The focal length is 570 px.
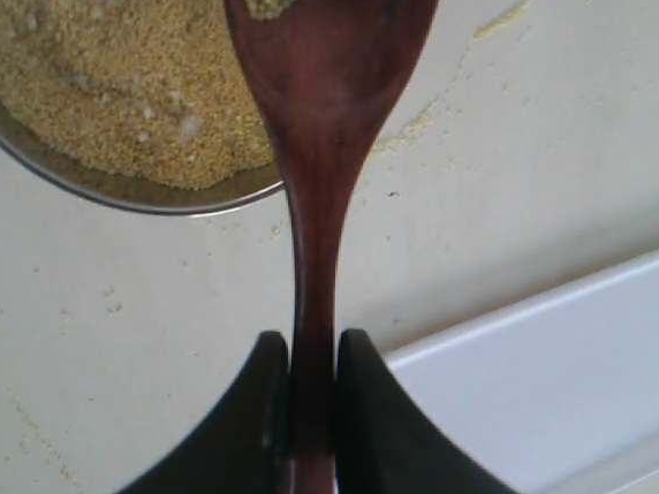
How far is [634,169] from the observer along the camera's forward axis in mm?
327

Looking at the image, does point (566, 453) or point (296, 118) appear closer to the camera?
point (296, 118)

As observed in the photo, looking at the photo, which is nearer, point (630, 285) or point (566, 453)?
point (630, 285)

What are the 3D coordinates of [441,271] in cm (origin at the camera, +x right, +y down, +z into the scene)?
(6.2, 1.3, 31.6)

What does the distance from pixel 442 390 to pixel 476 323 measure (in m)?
0.050

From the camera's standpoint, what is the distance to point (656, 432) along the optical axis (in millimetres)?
438

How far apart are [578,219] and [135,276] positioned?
24.4 centimetres

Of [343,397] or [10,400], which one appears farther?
[10,400]

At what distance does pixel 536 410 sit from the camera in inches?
15.17

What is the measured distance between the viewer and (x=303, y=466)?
0.104 meters

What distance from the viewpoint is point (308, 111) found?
0.333ft

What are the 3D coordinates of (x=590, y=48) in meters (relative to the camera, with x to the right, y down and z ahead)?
(0.130, -0.099, 0.285)

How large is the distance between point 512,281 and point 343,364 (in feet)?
0.835

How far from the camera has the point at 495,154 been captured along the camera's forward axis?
29.5 centimetres

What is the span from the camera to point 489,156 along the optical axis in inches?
11.56

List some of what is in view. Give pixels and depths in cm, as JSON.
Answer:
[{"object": "wooden spoon", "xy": [317, 142], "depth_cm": 10.2}]

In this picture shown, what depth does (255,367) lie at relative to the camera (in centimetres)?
9.9

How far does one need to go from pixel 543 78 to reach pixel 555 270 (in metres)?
0.116
